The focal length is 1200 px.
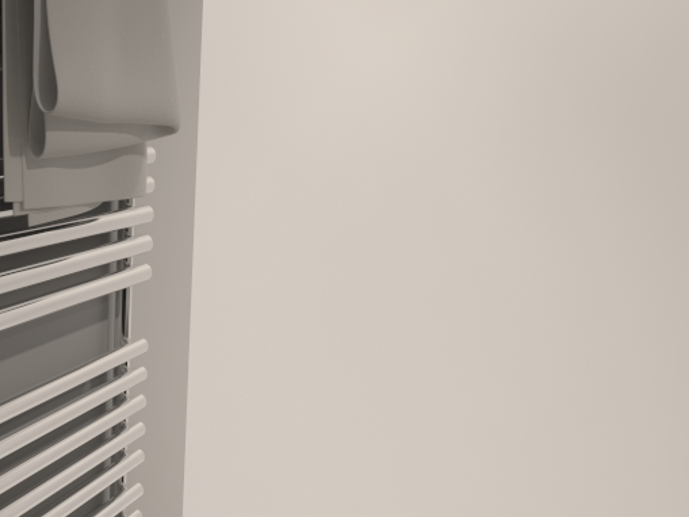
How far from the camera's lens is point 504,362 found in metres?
2.95

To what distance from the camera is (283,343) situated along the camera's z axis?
3077mm

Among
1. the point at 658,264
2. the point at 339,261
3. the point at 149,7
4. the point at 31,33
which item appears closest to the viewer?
the point at 31,33

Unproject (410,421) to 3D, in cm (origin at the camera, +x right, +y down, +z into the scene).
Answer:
(17, 41, 302)

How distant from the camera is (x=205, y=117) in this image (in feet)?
10.0

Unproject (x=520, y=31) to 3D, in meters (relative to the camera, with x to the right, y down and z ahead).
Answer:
(0.42, -0.54, 2.84)

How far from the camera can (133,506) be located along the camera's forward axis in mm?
1582

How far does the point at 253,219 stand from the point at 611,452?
1066 mm

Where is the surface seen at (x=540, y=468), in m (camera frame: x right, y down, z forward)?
(0.49, 0.53, 2.96)

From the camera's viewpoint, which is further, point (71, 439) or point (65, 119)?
point (71, 439)

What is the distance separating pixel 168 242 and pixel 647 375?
1.61 metres

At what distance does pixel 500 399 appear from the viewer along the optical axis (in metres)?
2.96

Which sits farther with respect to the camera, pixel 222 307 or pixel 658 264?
pixel 222 307

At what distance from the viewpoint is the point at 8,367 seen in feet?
4.04

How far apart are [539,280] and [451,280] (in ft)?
0.71

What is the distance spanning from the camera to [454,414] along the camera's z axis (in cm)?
299

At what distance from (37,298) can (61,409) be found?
5.5 inches

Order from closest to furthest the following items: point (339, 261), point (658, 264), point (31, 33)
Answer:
point (31, 33), point (658, 264), point (339, 261)

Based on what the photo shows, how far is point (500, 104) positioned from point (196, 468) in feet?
4.04

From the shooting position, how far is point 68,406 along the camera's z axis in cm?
128

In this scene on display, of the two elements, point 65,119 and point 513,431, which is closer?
point 65,119

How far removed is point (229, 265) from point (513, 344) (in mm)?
748

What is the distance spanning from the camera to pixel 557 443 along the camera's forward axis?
2.94 m
